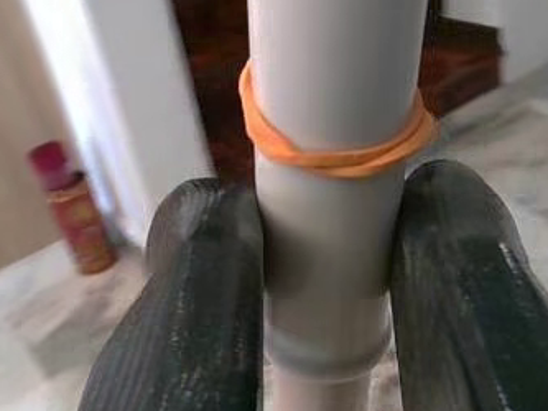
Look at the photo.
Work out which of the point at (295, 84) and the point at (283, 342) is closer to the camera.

the point at (295, 84)

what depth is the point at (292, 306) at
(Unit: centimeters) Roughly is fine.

10 cm

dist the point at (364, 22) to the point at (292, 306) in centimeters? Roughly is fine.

4 cm

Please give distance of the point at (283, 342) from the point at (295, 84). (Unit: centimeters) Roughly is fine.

4 cm

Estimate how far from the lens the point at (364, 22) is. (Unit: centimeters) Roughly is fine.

7 cm

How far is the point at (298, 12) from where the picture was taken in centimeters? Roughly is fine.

7 cm

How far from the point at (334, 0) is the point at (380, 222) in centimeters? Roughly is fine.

3 cm

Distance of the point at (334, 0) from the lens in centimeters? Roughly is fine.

7 cm

